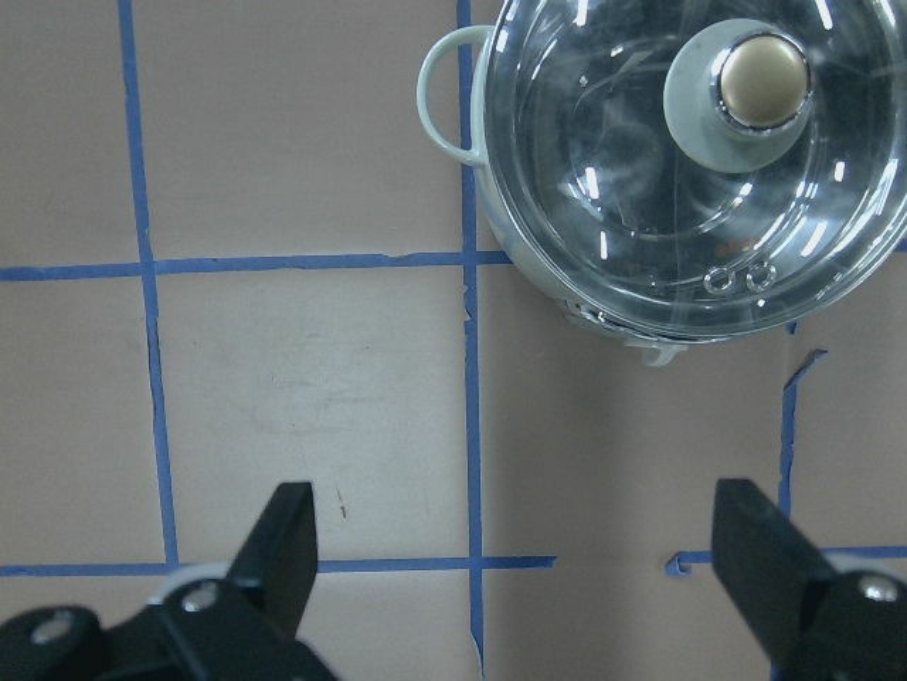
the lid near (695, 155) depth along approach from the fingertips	17.3 centimetres.
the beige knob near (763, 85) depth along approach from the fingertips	15.1 centimetres.
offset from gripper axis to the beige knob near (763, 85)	Right 11.1 centimetres / up 11.8 centimetres.
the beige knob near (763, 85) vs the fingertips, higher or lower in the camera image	Higher.
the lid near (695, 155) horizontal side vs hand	Right.
